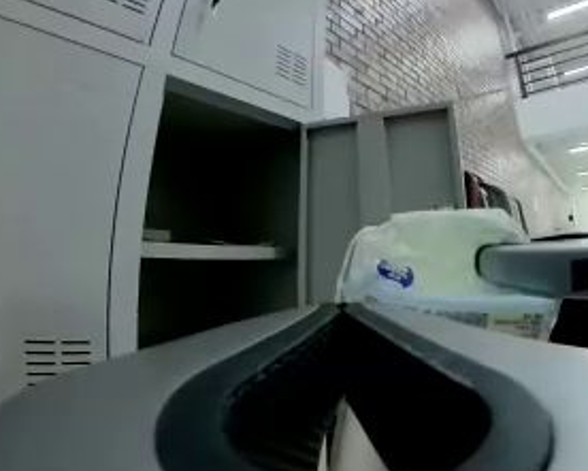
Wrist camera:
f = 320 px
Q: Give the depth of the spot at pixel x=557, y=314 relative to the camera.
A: Relative to the camera, the spot at pixel x=557, y=314 sits at a depth of 6.2 in.
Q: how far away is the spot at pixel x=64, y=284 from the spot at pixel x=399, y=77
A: The distance of the spot at pixel x=399, y=77 from the spot at pixel x=64, y=284 is about 69.6 in.
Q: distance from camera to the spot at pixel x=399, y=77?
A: Seen from the camera, the spot at pixel x=399, y=77 lies at a depth of 61.9 in.
